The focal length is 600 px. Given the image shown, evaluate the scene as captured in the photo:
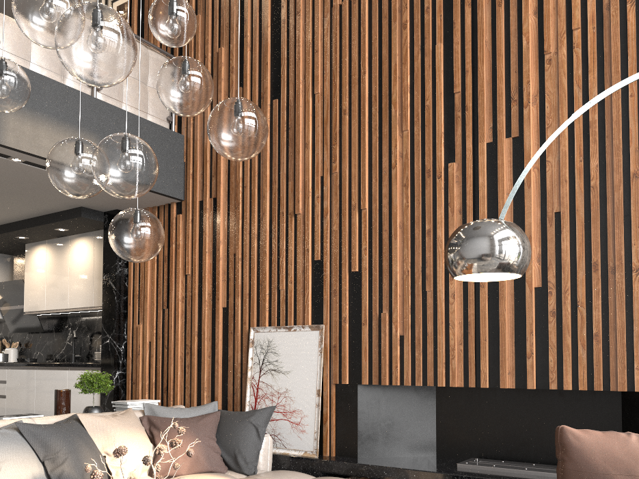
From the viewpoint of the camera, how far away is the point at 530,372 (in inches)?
142

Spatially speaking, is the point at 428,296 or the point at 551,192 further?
the point at 428,296

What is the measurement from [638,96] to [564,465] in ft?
7.45

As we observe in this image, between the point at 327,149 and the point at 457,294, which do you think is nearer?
the point at 457,294

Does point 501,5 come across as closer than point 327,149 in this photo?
Yes

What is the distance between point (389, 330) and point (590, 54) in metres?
2.12

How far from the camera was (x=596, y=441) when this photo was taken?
8.05 ft

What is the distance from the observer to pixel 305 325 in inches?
181

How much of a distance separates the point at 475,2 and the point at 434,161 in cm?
107

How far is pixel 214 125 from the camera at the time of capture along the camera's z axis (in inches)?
92.8

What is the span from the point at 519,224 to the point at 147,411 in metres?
2.94

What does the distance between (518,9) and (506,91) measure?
1.74ft

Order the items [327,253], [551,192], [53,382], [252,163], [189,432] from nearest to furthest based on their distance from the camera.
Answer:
[551,192] → [189,432] → [327,253] → [252,163] → [53,382]

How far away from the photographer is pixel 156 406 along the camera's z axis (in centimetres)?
436

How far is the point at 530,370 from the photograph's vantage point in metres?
3.61

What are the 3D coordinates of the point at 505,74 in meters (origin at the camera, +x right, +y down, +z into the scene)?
(1.21, -1.06, 4.11)

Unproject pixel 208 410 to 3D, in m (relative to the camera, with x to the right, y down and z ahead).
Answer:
(-0.86, 1.31, 4.49)

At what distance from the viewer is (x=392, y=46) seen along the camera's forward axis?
461 centimetres

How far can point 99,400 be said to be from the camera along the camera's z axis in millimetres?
5707

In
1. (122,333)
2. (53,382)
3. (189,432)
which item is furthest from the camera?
(53,382)

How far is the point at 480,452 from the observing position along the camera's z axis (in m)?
4.15

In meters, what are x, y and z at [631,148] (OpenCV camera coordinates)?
(1.81, -0.52, 3.58)

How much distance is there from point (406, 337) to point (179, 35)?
2615 mm
